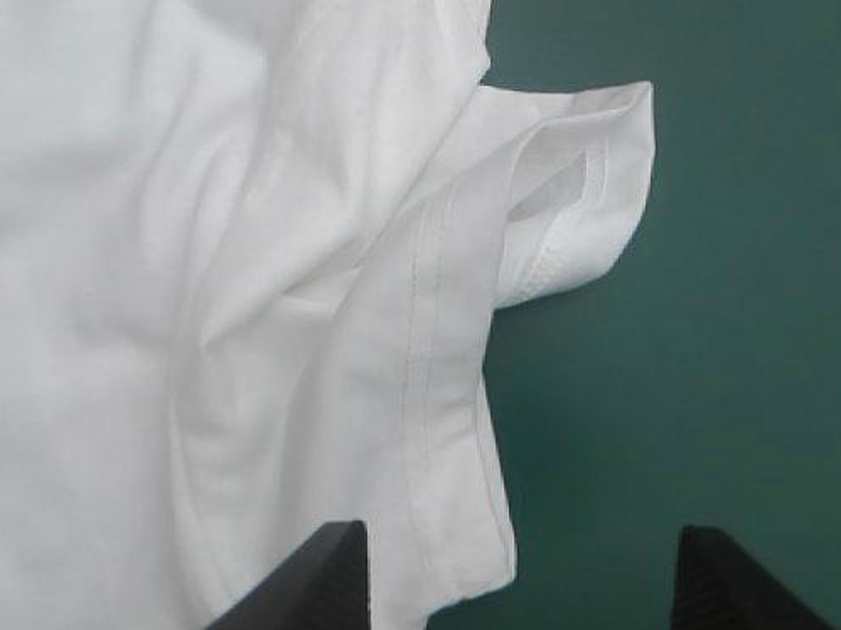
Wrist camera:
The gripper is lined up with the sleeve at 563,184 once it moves 1.3 centimetres to the right and 3.7 centimetres up.
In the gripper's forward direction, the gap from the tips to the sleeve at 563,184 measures 14.3 centimetres.
